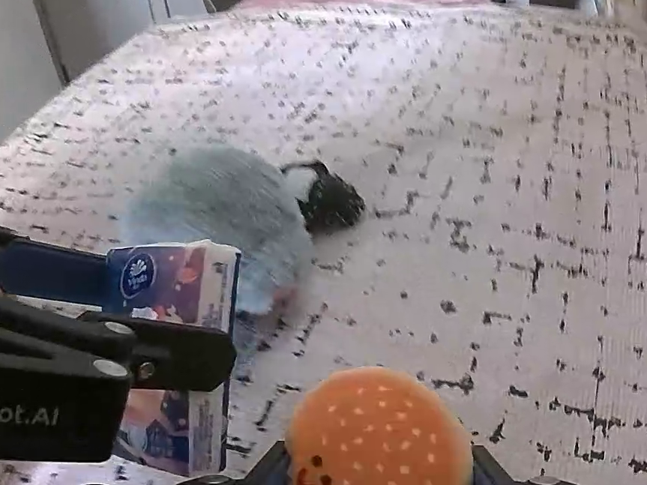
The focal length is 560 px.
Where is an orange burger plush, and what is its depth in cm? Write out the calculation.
Location: (380, 471)
Opposite edges: (291, 479), (472, 460)
Apparent size = sqrt((472 - 291)^2 + (479 - 460)^2) = 182 px
Real size: about 4.1 cm
Depth = focal length * real size / apparent size = 560 * 4.1 / 182 = 12.6 cm
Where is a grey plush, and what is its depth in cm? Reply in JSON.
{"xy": [221, 208], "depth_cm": 24.5}
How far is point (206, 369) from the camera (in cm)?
15.2
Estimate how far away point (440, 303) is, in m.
0.278
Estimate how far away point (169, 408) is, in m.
0.159
